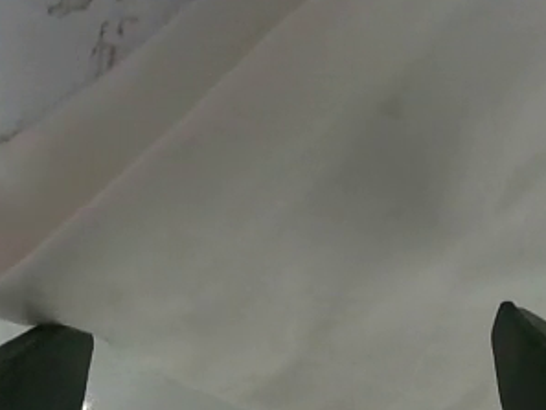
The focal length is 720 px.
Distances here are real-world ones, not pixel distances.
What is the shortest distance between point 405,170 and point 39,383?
8.5 centimetres

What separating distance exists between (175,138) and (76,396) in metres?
0.054

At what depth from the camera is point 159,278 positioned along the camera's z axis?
158 millimetres

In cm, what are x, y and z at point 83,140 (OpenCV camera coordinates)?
(-3.7, -1.2, 14.3)

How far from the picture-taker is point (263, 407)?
18.4 cm

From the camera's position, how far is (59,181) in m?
0.146

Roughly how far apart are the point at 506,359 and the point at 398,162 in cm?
4.7

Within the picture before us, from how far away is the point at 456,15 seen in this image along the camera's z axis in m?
0.141

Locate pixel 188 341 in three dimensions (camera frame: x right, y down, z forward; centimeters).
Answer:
(-2.0, 3.2, 16.9)

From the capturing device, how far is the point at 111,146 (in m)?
0.144

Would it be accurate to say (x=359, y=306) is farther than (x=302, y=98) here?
Yes

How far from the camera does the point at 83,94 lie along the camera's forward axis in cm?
14.2

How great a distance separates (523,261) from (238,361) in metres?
0.073

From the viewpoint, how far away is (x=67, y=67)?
0.140 metres

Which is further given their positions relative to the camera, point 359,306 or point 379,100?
point 359,306

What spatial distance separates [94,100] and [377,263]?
0.238 feet

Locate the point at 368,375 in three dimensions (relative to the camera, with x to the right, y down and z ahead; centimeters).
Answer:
(2.4, 4.4, 18.2)

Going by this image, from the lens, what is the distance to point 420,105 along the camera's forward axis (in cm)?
14.9

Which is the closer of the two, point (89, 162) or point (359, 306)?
point (89, 162)

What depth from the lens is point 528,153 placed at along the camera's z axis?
6.18 inches

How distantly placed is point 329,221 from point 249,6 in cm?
5.0
